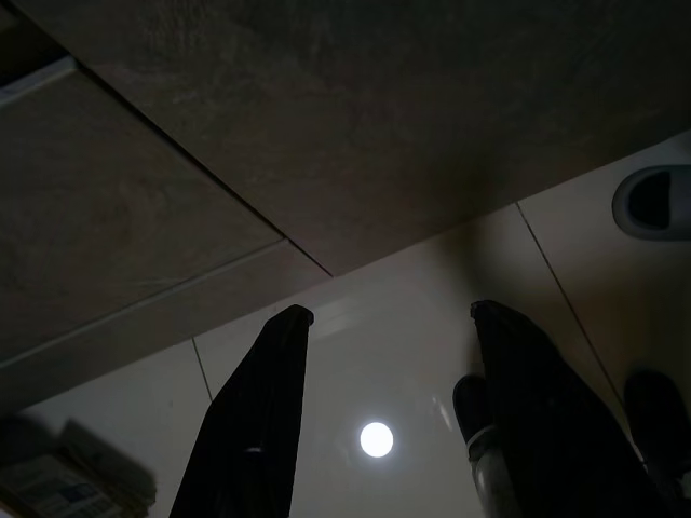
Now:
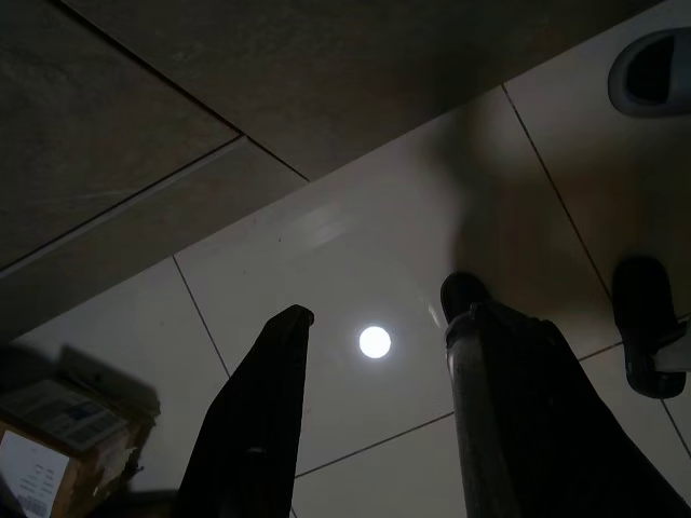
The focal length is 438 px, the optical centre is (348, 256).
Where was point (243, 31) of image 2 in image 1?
[308, 164]
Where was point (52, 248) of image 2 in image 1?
[93, 326]
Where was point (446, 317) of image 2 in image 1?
[458, 419]
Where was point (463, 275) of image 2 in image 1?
[477, 379]
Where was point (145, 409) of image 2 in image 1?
[140, 496]
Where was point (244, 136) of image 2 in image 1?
[286, 239]
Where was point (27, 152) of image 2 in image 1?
[110, 247]
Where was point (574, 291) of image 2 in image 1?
hidden
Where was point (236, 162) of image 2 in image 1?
[274, 259]
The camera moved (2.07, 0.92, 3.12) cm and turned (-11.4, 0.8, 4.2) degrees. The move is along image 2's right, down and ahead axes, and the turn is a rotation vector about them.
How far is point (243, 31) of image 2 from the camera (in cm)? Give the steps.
Match in image 1: (308, 164)
Lens distortion: small
Without the rotation = (308, 164) rotated by (11.4, -0.8, -4.2) degrees = (289, 71)
Parallax in x = 289 - 243 = 46 px
Pixels from centre = 289 - 348 = -59 px
Depth = (focal length × move right - pixels from centre × move ahead) / parallax = (438 × 2.07 - (-59) × 3.12) / 46 = (906.66 - (-184.08)) / 46 = 1090.74 / 46 = 23.7 cm
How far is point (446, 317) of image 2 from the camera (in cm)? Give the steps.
Match in image 1: (458, 419)
Lens distortion: small
Without the rotation = (458, 419) rotated by (11.4, -0.8, -4.2) degrees = (454, 318)
Parallax in x = 454 - 446 = 8 px, too small to triangulate
Estimated depth ≈ 64.2 cm
